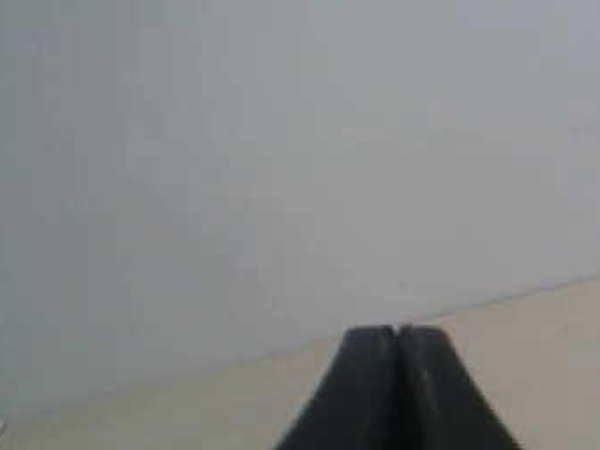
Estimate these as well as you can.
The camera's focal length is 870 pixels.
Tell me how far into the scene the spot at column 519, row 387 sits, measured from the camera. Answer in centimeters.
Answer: Around 58.8 cm
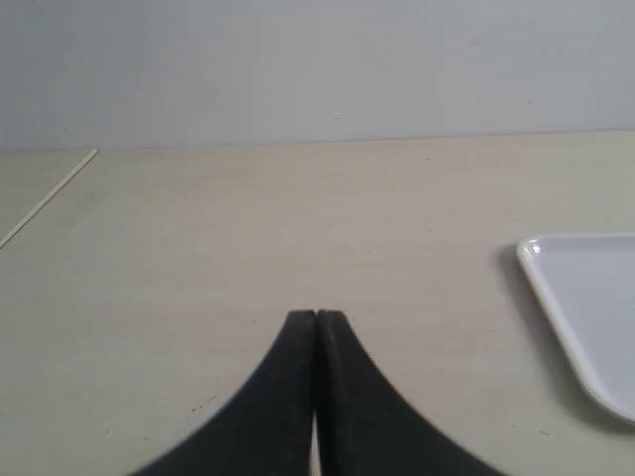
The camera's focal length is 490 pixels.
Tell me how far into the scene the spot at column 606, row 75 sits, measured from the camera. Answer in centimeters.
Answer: Around 63.1 cm
